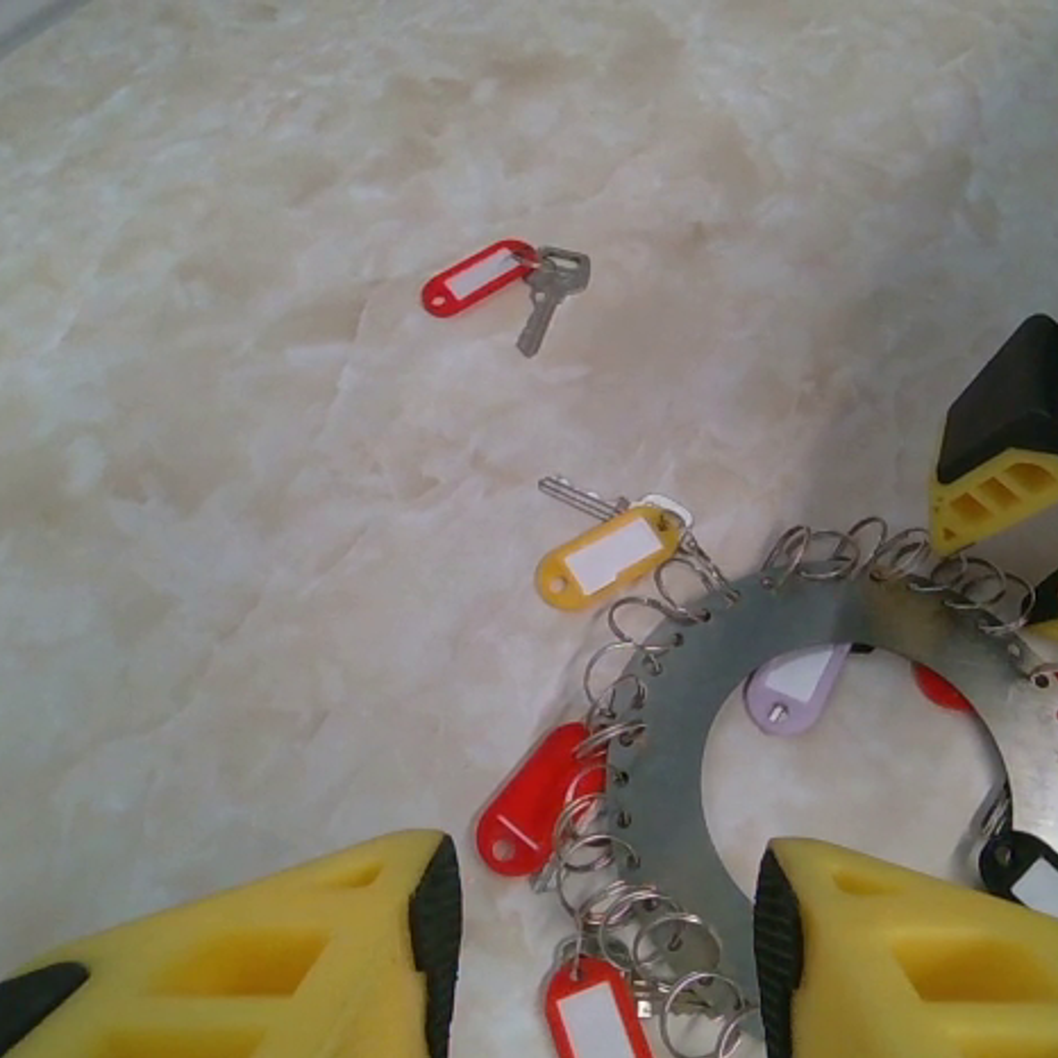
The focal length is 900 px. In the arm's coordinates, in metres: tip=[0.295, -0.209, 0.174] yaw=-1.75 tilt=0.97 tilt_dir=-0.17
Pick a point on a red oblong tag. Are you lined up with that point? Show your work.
Red oblong tag: pixel (516, 823)
Where the gripper would land if it went straight down: (615, 985)
Gap right in the picture ≈ -0.028 m
Gap up in the picture ≈ 0.041 m
Picture right, in the arm's axes = (cos(yaw), sin(yaw)) = (cos(-1.75), sin(-1.75)) = (-0.178, -0.984)
Picture up, in the arm's axes = (-sin(yaw), cos(yaw)) = (0.984, -0.178)
Move = gap right * picture right + gap up * picture up = -0.028 * (-0.178, -0.984) + 0.041 * (0.984, -0.178) = (0.045, 0.020) m
New position = tip + move = (0.295, -0.209) + (0.045, 0.020) = (0.340, -0.189) m
Length of the move = sqrt(0.045^2 + 0.020^2) = 0.049 m
Lined up (within 0.02 m)? 0.049 >= 0.02, so no
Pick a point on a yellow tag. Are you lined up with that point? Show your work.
Yellow tag: pixel (627, 546)
Where the gripper would land if it went straight down: (615, 985)
Gap right in the picture ≈ 0.004 m
Gap up in the picture ≈ 0.129 m
Picture right, in the arm's axes = (cos(yaw), sin(yaw)) = (cos(-1.75), sin(-1.75)) = (-0.178, -0.984)
Picture up, in the arm's axes = (-sin(yaw), cos(yaw)) = (0.984, -0.178)
Move = gap right * picture right + gap up * picture up = 0.004 * (-0.178, -0.984) + 0.129 * (0.984, -0.178) = (0.126, -0.027) m
New position = tip + move = (0.295, -0.209) + (0.126, -0.027) = (0.421, -0.236) m
Length of the move = sqrt(0.126^2 + (-0.027)^2) = 0.129 m
Lined up (within 0.02 m)? 0.129 >= 0.02, so no
